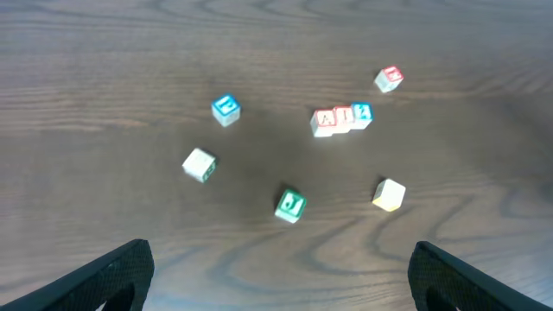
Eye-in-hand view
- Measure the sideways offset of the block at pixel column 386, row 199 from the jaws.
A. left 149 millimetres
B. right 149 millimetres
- B.
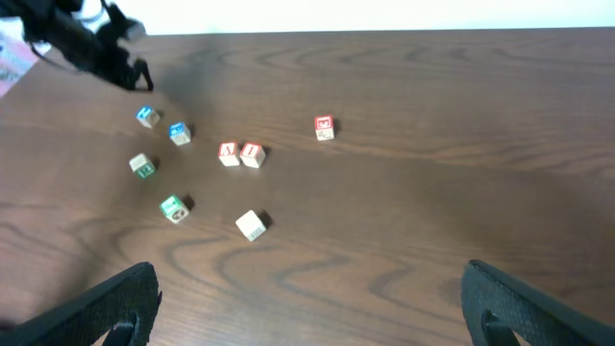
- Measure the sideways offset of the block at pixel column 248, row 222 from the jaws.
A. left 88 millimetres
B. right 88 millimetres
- A.
